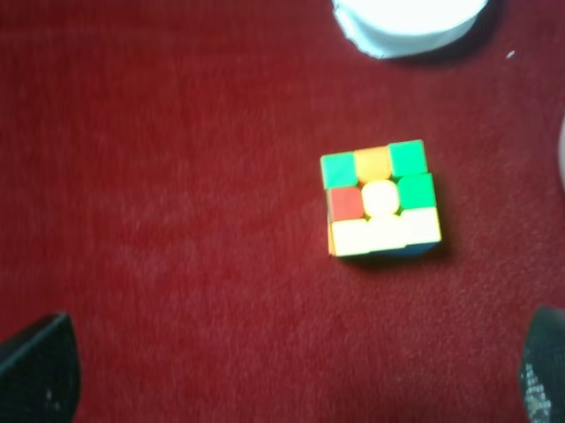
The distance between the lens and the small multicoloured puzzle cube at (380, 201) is 27.8 cm.
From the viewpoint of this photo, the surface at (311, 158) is 33.9 cm away.
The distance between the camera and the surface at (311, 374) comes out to 32.3 cm.
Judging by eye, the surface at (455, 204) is 32.9 cm from the camera.
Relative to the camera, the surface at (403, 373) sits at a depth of 31.9 cm.
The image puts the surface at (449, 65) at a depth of 34.2 cm.
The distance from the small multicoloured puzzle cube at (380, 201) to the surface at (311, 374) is 11.8 cm.
